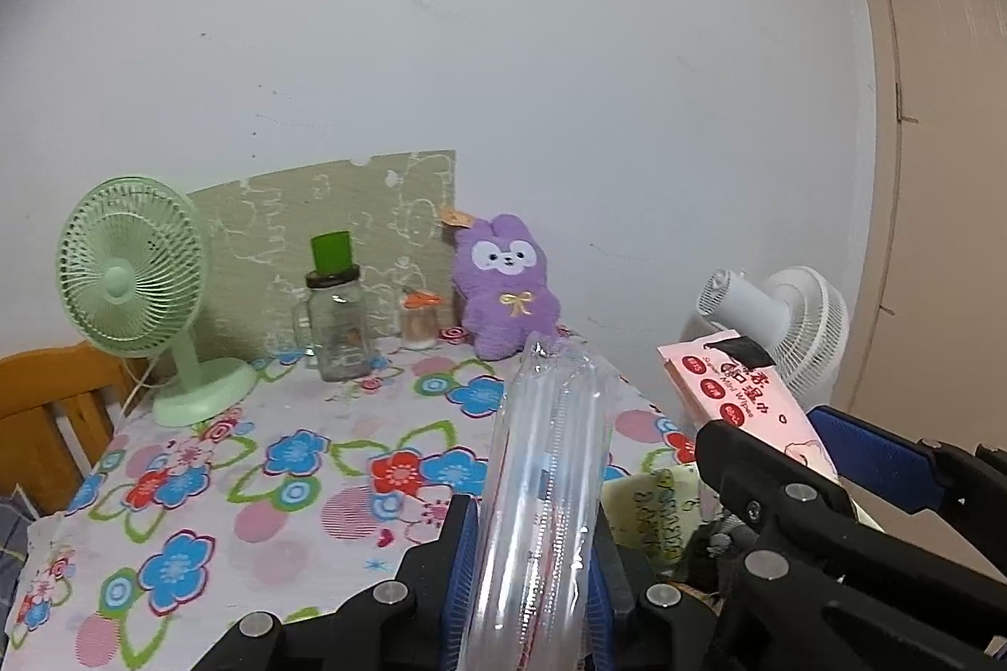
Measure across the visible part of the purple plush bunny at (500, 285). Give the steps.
Physical size ≈ 12.4 cm
Endpoints: (463, 297), (546, 271)
Size in the image = √((546 − 463)² + (297 − 271)²) = 87 px
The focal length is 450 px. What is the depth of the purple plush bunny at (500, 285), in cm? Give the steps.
Depth = focal length × physical size / size in the image = 450 × 12.4 / 87 = 64.1 cm
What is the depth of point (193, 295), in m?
0.396
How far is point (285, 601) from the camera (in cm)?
26.2
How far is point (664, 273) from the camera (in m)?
0.792
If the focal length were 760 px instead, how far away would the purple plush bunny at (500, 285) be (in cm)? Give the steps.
Depth = focal length × physical size / size in the image = 760 × 12.4 / 87 = 108.3 cm
